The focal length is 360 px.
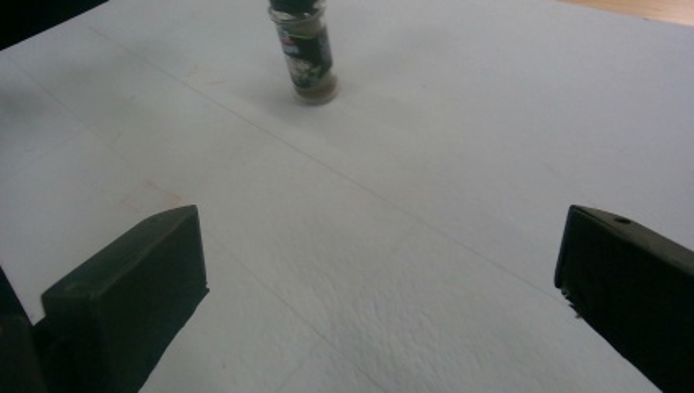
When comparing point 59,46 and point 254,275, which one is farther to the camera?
point 59,46

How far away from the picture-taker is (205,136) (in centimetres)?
30.2

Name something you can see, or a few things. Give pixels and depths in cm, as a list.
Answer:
- jar [303, 51]: 26.6 cm

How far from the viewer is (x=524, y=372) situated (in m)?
0.172

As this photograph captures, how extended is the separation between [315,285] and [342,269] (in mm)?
19

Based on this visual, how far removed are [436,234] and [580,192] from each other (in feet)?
0.319

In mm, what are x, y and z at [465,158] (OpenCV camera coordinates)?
(85, -27, 254)

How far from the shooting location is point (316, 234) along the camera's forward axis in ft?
0.759

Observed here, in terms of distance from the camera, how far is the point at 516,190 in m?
0.233

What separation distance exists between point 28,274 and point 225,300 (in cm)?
14.8

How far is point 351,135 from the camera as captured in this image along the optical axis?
0.923 ft

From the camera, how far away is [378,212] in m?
0.236

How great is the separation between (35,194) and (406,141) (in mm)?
301

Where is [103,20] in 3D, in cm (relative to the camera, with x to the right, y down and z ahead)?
(-31.4, -22.8, 45.8)

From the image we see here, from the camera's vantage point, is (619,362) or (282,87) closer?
(619,362)

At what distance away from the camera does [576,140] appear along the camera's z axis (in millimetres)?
251

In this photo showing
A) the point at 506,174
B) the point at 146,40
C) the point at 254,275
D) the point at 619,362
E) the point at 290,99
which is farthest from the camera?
the point at 146,40

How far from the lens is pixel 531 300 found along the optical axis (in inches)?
7.51
